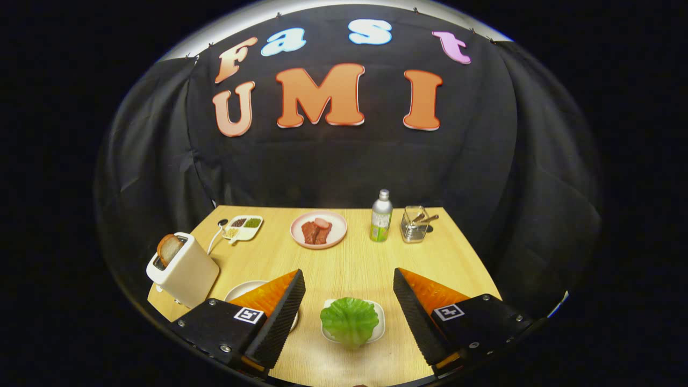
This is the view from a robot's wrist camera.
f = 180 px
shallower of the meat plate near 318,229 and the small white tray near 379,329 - The small white tray
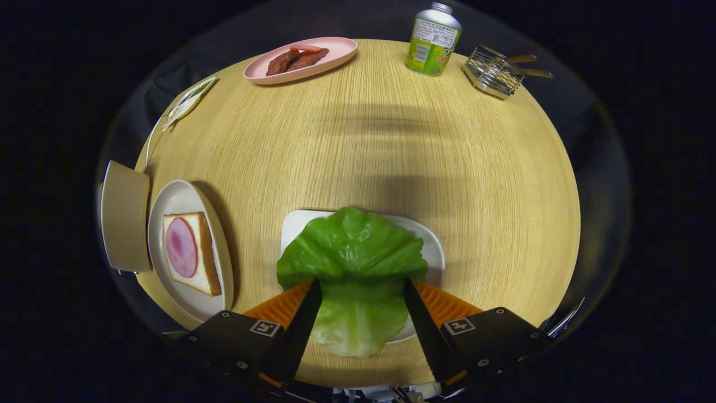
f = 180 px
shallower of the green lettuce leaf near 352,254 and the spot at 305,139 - The green lettuce leaf near 352,254
